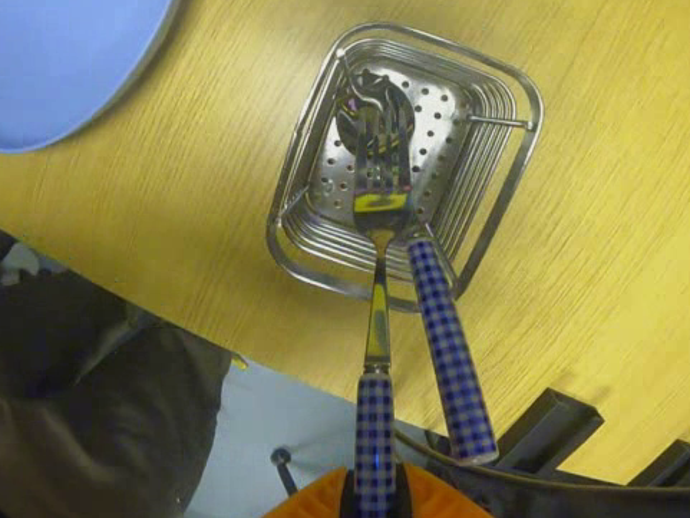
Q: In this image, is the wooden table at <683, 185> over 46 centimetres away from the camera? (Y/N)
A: N
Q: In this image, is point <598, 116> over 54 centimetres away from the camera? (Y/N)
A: N
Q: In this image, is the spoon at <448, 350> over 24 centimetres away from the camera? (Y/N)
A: N
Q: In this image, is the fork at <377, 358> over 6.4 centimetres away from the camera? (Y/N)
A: Y
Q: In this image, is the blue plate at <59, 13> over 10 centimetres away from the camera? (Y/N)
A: Y
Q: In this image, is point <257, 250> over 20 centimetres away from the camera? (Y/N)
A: Y
